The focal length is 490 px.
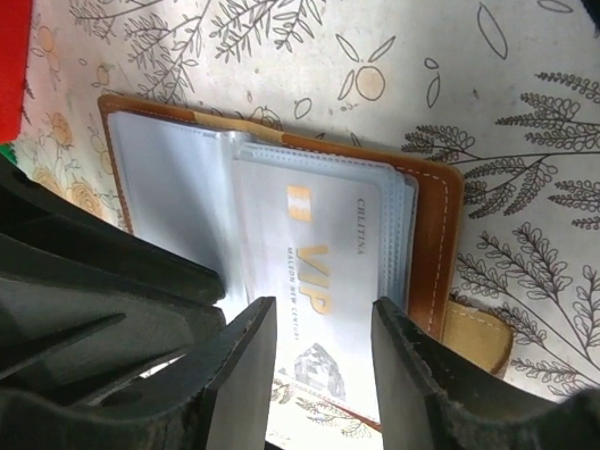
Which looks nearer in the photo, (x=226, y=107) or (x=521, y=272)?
(x=521, y=272)

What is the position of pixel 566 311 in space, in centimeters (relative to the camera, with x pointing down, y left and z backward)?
(2.2, -6.9, -12.2)

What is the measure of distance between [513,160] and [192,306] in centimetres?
11.1

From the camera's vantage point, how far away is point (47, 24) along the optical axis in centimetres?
22.9

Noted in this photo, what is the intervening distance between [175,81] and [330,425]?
0.496ft

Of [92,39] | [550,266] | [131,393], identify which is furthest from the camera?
[92,39]

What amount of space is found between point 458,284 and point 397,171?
3.8 centimetres

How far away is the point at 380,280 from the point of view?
0.473 feet

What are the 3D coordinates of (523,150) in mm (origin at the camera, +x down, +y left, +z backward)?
(-18, -53, -115)

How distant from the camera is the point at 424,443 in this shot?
6.6 centimetres

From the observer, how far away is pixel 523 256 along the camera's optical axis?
12.4 cm

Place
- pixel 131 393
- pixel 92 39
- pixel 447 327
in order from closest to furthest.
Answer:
pixel 131 393 < pixel 447 327 < pixel 92 39

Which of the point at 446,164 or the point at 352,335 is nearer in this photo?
the point at 446,164

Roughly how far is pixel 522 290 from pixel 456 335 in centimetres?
2.7

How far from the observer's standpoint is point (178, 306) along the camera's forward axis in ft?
0.546

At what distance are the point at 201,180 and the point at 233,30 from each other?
0.053 metres

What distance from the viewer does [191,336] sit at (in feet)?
0.566

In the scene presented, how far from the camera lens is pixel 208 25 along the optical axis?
6.52 inches

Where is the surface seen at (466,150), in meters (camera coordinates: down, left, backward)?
(-0.019, -0.043, -0.124)

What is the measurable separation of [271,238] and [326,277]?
25mm

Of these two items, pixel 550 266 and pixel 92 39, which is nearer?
pixel 550 266

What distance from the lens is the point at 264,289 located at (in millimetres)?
181

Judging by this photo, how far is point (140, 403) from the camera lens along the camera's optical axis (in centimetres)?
6.9
